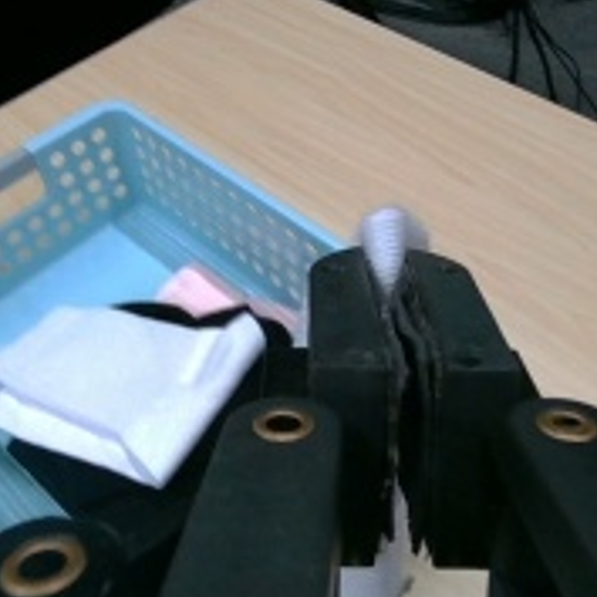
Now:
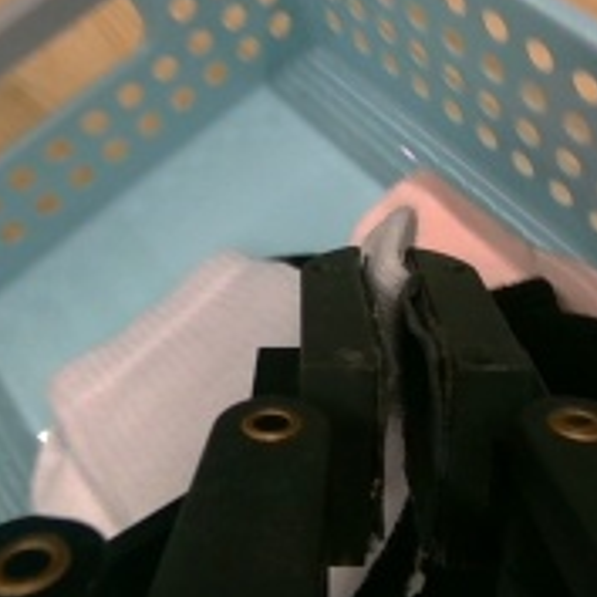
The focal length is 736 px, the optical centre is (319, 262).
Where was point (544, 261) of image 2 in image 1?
[251, 301]
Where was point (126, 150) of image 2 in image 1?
[30, 255]
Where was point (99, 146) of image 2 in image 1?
[15, 251]
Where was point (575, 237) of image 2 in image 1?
[268, 291]
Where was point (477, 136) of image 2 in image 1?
[220, 244]
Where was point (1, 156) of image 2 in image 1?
out of view
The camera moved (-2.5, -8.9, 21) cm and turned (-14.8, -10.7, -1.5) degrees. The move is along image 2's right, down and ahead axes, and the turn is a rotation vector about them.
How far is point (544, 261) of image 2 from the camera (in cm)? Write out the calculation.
In image 1: (251, 301)
Lens distortion: small
Without the rotation = (251, 301) rotated by (14.8, 10.7, 1.5) degrees = (391, 108)
Disparity in x = 391 - 544 = -153 px
Pixels from centre = 391 - 319 = 72 px
Depth = (focal length * move right - pixels from centre * move ahead) / disparity = (736 * (-2.5) - 72 * 21) / (-153) = (-1840 - 1512) / (-153) = -3352 / (-153) = 21.9 cm
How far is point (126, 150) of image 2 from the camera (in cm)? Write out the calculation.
In image 1: (30, 255)
Lens distortion: small
Without the rotation = (30, 255) rotated by (14.8, 10.7, 1.5) degrees = (175, 59)
Disparity in y = 59 - 150 = -91 px
Pixels from centre = 59 - 262 = -203 px
Depth = (focal length * move down - pixels from centre * move ahead) / disparity = (736 * (-8.9) - (-203) * 21) / (-91) = (-6550.4 - (-4263)) / (-91) = -2287.4 / (-91) = 25.1 cm
